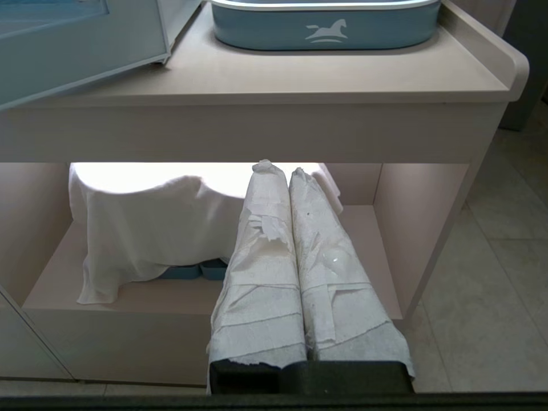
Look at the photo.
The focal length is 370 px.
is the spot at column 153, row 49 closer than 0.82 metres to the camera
yes
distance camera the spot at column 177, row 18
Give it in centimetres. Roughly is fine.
54 centimetres
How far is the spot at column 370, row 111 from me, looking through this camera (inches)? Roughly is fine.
18 inches
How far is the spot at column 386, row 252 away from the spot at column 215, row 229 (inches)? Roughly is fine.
17 inches
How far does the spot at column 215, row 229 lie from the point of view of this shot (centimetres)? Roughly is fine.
72 centimetres
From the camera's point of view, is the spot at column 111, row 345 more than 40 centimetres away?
yes
